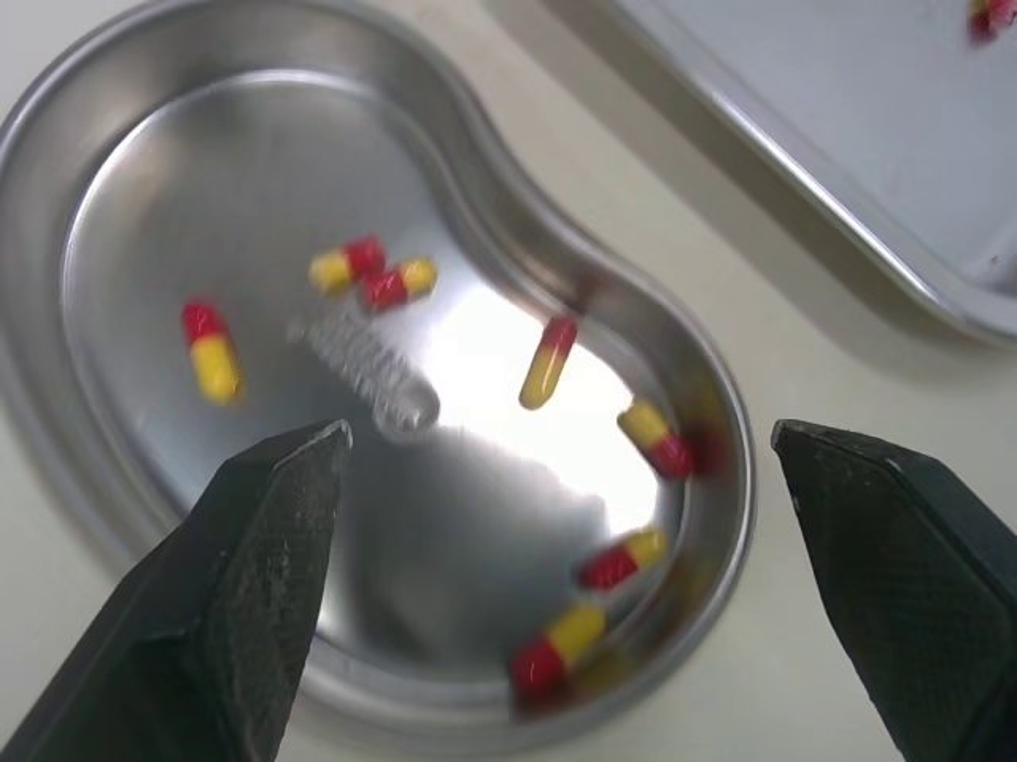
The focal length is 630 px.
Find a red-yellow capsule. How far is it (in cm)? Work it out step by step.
Pixel: (560, 334)
Opposite edges: (530, 408), (566, 318)
Size in pixels = sqrt((566 - 530)^2 + (408 - 318)^2) = 97 px
Actual size ≈ 2.4 cm
Distance = focal length * actual size / size in pixels = 630 * 2.4 / 97 = 15.6 cm
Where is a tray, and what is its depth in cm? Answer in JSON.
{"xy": [210, 143], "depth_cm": 15.6}
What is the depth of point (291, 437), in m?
0.09
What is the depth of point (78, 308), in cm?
14.3
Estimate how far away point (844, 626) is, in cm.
8.3
